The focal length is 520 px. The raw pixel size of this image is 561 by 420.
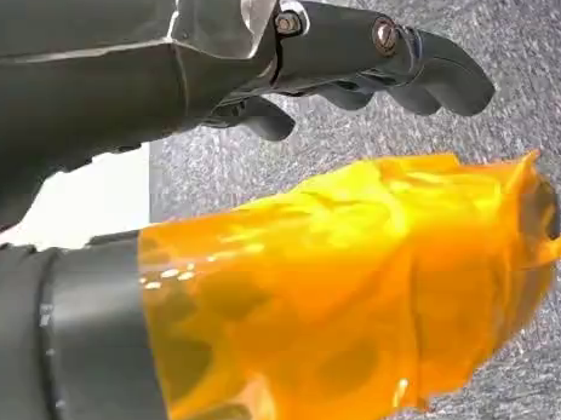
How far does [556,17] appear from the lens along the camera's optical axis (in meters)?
0.59

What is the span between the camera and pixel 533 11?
0.62 metres

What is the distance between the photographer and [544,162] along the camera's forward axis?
575 mm

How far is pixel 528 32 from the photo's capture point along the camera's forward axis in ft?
2.04

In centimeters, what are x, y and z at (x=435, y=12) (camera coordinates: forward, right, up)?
(75.4, 23.0, 29.2)

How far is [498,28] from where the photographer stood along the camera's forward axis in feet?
2.16

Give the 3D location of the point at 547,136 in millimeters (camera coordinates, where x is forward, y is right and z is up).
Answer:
(579, 315, 88)

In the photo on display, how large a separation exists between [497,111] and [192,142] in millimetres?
810

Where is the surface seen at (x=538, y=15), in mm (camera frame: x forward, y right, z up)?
(616, 320, 244)

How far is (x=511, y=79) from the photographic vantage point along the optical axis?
2.067 feet

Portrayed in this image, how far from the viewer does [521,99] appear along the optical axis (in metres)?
0.61

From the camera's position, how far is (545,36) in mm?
602

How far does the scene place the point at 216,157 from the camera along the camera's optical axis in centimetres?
118.0

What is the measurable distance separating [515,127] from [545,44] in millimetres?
106
